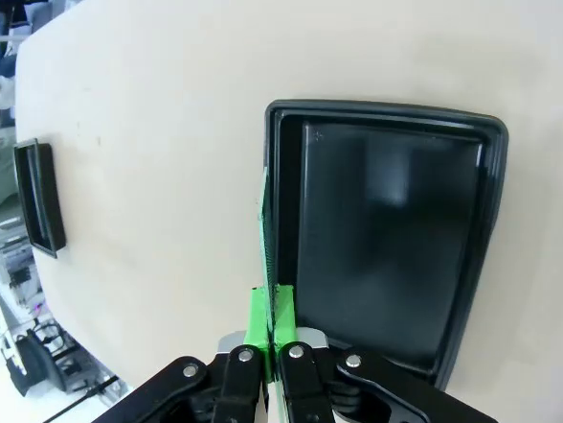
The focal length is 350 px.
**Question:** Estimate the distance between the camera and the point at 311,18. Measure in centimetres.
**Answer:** The depth of the point at 311,18 is 20.8 centimetres.

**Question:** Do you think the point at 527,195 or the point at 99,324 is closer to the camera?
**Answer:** The point at 527,195 and the point at 99,324 differ in depth, and the closer of them is the point at 527,195.

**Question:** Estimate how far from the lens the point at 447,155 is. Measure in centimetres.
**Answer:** Along the camera's viewing axis, the point at 447,155 is 18.3 centimetres out.

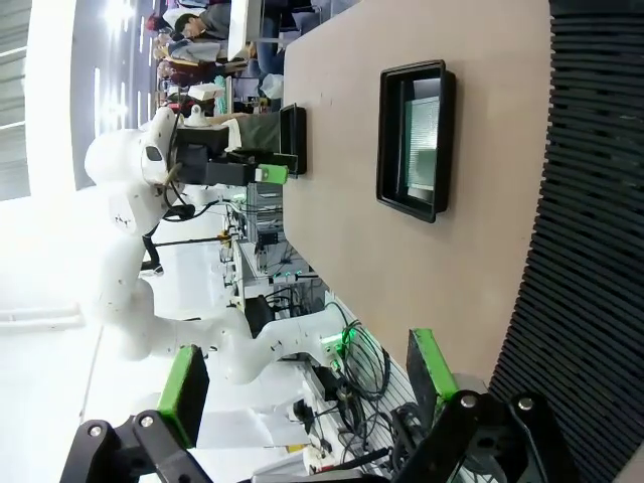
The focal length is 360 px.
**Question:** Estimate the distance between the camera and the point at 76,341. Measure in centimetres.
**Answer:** The depth of the point at 76,341 is 343.7 centimetres.

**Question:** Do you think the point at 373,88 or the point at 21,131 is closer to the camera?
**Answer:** The point at 373,88 and the point at 21,131 differ in depth, and the closer of them is the point at 373,88.

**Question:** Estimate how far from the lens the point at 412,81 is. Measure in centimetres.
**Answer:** Along the camera's viewing axis, the point at 412,81 is 45.0 centimetres out.

